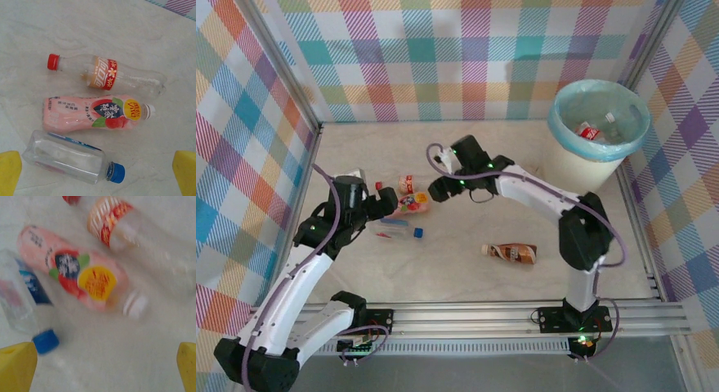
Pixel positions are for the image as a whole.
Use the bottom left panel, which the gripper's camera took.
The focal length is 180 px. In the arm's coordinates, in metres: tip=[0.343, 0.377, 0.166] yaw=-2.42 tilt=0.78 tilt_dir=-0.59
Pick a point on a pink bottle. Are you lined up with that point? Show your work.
Pink bottle: at (74, 273)
Where the gripper would land, going straight down: (135, 343)
Offset right in the image ≈ -0.058 m
Offset up in the image ≈ 0.079 m
Image right, in the arm's axes = (cos(yaw), sin(yaw)) = (cos(-2.42), sin(-2.42)) = (-0.751, -0.661)
Image up, in the arm's axes = (-sin(yaw), cos(yaw)) = (0.661, -0.751)
Move = offset right · image right + offset up · image up = -0.058 · (-0.751, -0.661) + 0.079 · (0.661, -0.751) = (0.096, -0.021) m
New position = tip + move = (0.343, 0.377) + (0.096, -0.021) = (0.439, 0.356) m
Length of the move = √(0.096² + (-0.021)²) = 0.098 m
Lined up (within 0.02 m)? 0.098 ≥ 0.02, so no
